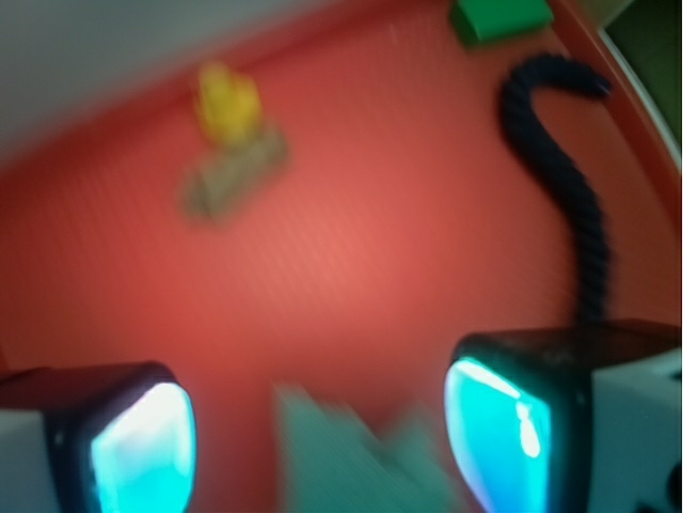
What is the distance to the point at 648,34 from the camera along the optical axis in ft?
0.698

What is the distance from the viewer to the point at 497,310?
0.191m

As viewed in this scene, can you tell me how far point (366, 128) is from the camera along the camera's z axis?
0.663 ft

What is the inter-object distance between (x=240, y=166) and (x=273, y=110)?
0.042 meters

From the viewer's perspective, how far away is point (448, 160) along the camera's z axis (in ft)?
0.664

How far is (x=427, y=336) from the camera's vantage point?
0.187 metres

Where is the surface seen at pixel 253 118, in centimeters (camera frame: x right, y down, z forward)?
(-3.9, -7.9, 19.1)

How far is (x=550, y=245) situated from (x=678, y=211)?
10.1 centimetres

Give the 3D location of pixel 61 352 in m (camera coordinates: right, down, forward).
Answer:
(-0.138, 0.048, 0.176)

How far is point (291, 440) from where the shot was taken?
6.76 inches

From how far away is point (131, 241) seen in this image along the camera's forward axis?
7.33 inches

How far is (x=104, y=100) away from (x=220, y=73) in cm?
7.0

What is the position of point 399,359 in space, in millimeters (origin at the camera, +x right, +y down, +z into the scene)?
(40, 52, 185)

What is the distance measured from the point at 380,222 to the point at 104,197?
153 millimetres

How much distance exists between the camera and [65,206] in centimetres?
18.6

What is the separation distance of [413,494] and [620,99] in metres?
0.268

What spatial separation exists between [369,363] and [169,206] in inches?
5.39

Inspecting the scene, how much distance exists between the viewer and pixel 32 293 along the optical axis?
17.9 centimetres
